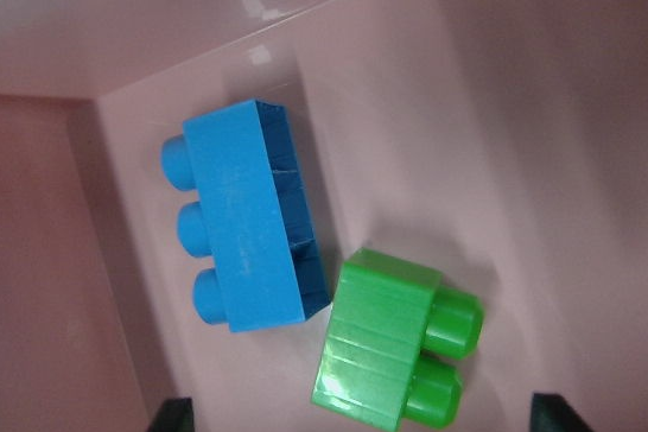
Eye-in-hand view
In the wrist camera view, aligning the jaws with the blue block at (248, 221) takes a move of 41 mm left and 44 mm up.
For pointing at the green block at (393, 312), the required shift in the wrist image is up.
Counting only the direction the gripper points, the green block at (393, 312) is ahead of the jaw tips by 59 mm.
